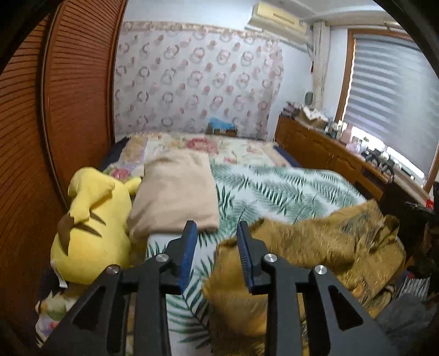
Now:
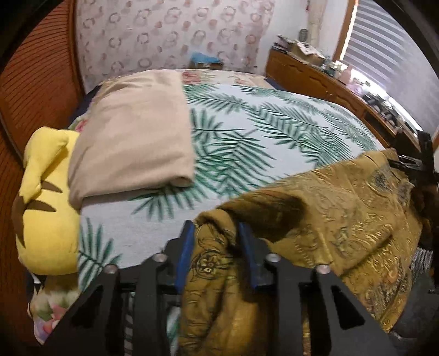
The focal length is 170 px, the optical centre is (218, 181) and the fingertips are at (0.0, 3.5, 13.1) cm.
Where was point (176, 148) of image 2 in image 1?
[209, 210]
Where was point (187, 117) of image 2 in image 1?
[214, 191]
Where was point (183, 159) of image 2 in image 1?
[213, 217]
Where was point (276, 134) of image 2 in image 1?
[269, 203]
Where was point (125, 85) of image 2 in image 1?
[169, 159]
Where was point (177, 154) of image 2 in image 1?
[210, 213]
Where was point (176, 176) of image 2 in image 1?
[210, 226]
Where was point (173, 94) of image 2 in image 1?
[204, 173]
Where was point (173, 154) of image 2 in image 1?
[208, 213]
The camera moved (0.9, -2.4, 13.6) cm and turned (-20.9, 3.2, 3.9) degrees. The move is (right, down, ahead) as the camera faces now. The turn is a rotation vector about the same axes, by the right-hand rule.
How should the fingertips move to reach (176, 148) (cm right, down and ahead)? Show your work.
Match in image 1: (209, 210)
Lens distortion: too large to triangulate
Depth ≈ 15.6 cm
Right of the camera ≈ -4.0 cm
Down from the camera ≈ -3.2 cm
Offset = (right, down, depth) - fingertips = (-4.0, -3.2, 15.6) - (0.0, 3.5, 13.1) = (-4.0, -6.7, 2.5) cm
If I closed now, would that point be between the fingertips? no
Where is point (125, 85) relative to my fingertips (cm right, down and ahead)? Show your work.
Match in image 1: (169, 159)
Lens distortion: too large to triangulate
Depth ≈ 21.7 cm
Right of the camera ≈ -15.5 cm
Down from the camera ≈ -16.2 cm
Offset = (right, down, depth) - fingertips = (-15.5, -16.2, 21.7) - (0.0, 3.5, 13.1) = (-15.5, -19.7, 8.6) cm
If I closed now, would that point be between the fingertips? no
